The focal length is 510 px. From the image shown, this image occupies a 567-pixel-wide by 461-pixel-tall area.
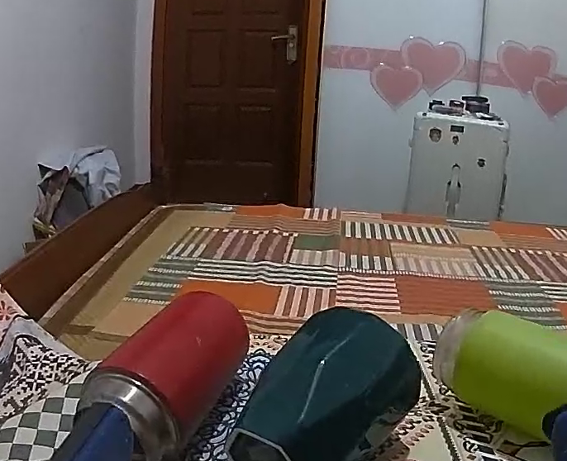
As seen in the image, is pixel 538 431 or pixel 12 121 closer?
pixel 538 431

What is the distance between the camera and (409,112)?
6.905ft

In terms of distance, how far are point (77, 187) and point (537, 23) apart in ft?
6.62

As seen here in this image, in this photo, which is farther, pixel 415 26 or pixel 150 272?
pixel 415 26

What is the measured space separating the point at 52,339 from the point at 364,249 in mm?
701

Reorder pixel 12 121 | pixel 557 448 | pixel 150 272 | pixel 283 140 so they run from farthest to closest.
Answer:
pixel 283 140 > pixel 12 121 > pixel 150 272 > pixel 557 448

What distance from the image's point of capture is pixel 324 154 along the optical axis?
7.200 ft

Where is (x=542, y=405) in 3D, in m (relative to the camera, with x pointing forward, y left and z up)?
(0.228, -0.133, -0.090)

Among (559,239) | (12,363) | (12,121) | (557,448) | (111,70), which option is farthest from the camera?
(111,70)

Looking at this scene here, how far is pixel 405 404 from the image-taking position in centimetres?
23.0

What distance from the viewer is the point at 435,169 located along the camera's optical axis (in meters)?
1.79

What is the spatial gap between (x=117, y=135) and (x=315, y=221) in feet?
5.48

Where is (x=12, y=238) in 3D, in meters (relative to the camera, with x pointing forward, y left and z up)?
(1.611, 0.957, -0.014)

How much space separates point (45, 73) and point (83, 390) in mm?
1865

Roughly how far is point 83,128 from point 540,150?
2.07 metres

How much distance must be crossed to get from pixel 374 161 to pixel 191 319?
198.3 cm

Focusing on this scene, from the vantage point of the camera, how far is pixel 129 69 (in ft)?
8.62

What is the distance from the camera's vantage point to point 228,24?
261.5cm

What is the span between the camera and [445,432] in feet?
0.85

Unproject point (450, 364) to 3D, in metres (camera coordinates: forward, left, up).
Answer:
(0.274, -0.096, -0.077)

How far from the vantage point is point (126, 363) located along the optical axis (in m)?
0.23

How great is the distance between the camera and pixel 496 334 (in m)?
0.26

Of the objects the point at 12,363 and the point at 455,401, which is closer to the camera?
the point at 455,401
